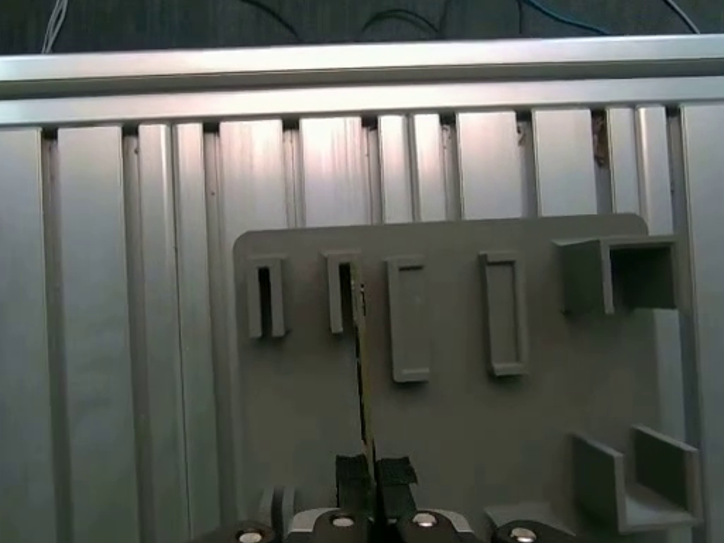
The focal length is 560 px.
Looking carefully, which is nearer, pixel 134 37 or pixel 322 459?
pixel 322 459

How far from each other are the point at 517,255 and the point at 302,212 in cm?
10.6

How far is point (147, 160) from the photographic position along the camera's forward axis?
273mm

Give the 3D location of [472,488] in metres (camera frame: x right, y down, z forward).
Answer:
(0.053, 0.106, 0.275)

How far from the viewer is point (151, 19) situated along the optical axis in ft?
3.59

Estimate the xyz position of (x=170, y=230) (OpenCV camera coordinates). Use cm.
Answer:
(-9.6, -2.0, 27.4)

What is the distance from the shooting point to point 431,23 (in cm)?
114.6

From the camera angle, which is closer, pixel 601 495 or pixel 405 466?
pixel 405 466

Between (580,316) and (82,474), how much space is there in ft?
0.84

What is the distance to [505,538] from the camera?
0.11m

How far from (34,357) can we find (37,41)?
3.530ft

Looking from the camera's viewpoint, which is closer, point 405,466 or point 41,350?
point 405,466

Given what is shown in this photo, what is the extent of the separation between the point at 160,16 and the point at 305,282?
1.05 metres

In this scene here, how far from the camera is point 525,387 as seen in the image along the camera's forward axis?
278mm

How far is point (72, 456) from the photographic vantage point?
265 mm

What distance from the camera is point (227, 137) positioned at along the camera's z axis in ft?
0.91

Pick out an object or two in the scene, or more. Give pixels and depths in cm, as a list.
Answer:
- grey holder plate [452,430]: 27.4 cm

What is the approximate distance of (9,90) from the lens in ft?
0.88
